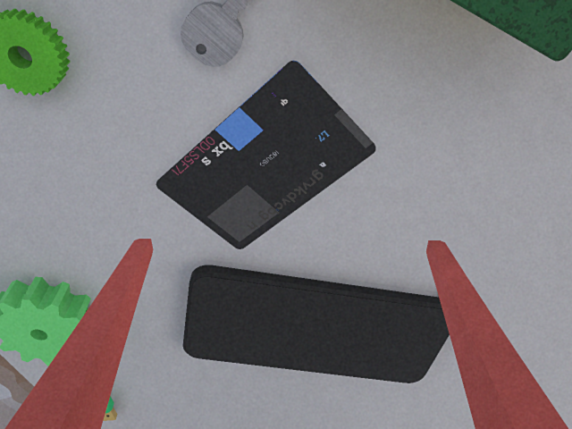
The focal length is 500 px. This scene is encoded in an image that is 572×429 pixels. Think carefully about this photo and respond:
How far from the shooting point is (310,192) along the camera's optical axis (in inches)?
8.93

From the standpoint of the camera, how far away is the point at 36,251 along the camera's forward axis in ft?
0.824

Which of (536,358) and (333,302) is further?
(536,358)

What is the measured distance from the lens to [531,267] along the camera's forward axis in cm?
25.5

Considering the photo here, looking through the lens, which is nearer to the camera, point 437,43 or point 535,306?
point 437,43

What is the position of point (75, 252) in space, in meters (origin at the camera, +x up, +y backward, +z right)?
(-0.019, -0.251, -0.105)

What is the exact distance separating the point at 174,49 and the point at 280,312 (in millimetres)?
143

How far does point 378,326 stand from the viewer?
271 mm

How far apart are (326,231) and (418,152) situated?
0.192 feet

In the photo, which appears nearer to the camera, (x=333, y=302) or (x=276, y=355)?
(x=333, y=302)

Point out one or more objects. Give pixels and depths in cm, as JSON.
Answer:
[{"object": "phone", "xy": [311, 324], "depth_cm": 27.1}, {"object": "card", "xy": [267, 158], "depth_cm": 21.6}, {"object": "key", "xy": [214, 31], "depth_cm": 18.1}, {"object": "gear", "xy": [28, 37], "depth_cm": 17.9}]

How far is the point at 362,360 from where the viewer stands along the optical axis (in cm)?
28.9

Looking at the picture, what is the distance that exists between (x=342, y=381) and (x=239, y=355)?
0.241 feet

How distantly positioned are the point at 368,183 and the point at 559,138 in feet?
0.271

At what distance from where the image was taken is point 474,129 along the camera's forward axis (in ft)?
0.681

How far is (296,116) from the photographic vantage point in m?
0.204

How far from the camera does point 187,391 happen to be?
323 mm

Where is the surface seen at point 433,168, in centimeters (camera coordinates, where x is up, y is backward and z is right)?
(2.0, -21.9, 6.6)
